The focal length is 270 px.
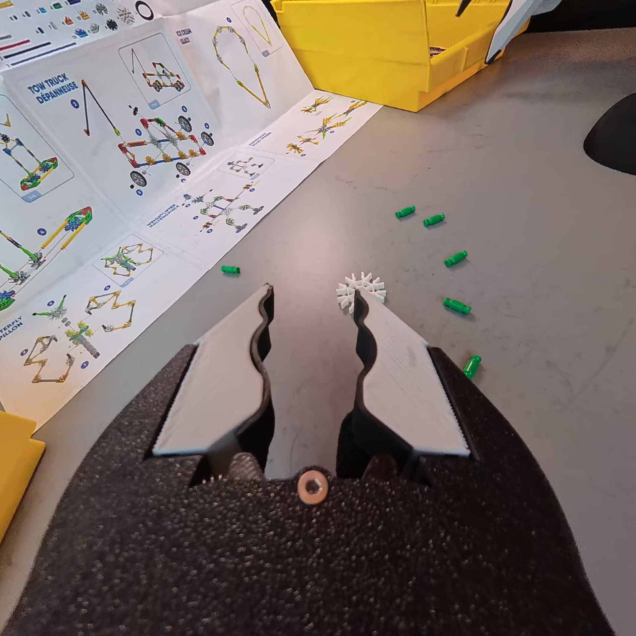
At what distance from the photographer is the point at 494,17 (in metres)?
0.366

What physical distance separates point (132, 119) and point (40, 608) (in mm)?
407

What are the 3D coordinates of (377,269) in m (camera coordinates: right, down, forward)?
(0.049, -0.040, 0.222)

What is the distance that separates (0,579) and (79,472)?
19.1cm

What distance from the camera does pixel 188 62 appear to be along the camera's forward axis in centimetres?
33.6

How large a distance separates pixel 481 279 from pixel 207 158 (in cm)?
37.7

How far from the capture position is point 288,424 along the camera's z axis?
168mm

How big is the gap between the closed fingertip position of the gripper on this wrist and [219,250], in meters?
0.167

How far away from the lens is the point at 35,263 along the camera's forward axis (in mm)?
267

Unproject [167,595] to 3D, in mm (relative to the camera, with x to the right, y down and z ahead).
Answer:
(-22, 41, 40)

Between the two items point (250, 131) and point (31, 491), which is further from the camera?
point (250, 131)

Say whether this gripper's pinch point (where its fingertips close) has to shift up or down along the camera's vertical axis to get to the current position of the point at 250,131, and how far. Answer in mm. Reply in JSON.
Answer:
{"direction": "up", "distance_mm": 264}

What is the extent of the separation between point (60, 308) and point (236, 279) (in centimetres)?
18.5

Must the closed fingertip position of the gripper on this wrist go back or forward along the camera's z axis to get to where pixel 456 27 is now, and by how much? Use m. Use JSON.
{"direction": "forward", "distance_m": 0.258}

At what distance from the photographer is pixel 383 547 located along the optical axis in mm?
45

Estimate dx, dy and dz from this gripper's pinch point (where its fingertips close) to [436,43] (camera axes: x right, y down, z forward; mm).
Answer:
(199, -448, 297)

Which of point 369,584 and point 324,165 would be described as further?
point 324,165

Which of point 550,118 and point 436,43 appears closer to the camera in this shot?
point 550,118

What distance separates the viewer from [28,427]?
0.165 meters

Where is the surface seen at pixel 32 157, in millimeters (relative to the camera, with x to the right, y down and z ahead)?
(-261, -146, 244)

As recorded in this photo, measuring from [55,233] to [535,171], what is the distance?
18.69 inches

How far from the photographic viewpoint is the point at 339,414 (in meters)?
0.165

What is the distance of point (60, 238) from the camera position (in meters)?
0.275

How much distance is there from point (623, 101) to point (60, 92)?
531 mm

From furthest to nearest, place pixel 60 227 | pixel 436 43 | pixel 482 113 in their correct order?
pixel 436 43 → pixel 482 113 → pixel 60 227

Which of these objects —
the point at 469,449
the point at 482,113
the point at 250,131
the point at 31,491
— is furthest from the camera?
the point at 250,131

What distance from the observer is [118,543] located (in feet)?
0.152
